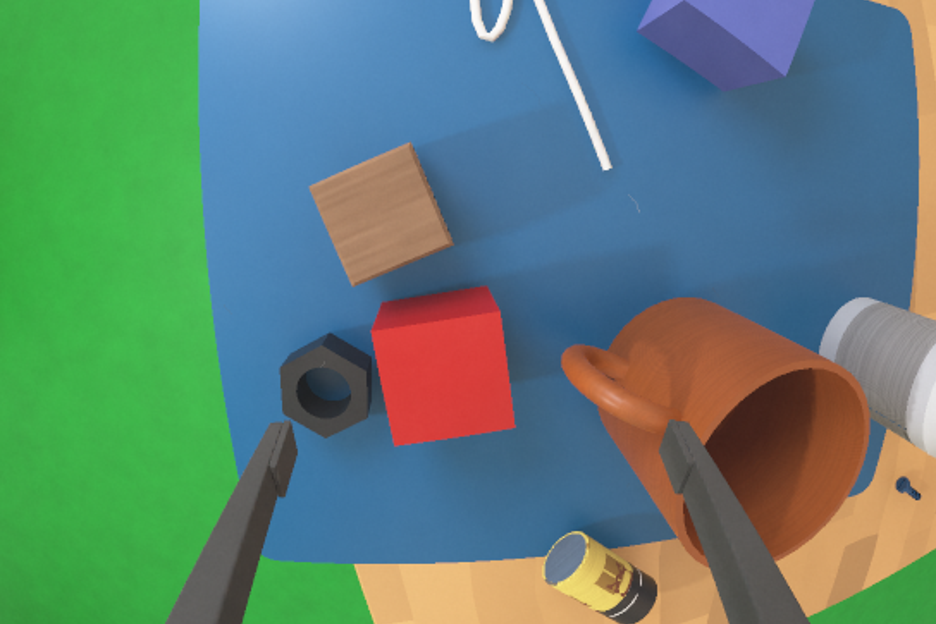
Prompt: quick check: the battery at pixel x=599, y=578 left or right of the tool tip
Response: From what I can see, right.

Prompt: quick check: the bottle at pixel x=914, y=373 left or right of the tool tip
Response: From what I can see, right.

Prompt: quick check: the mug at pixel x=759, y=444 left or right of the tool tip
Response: From what I can see, right.

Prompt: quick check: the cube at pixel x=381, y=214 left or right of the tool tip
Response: From what I can see, left.

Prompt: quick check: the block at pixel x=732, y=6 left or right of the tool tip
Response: From what I can see, right.

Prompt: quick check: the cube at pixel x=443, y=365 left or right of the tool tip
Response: From what I can see, left.

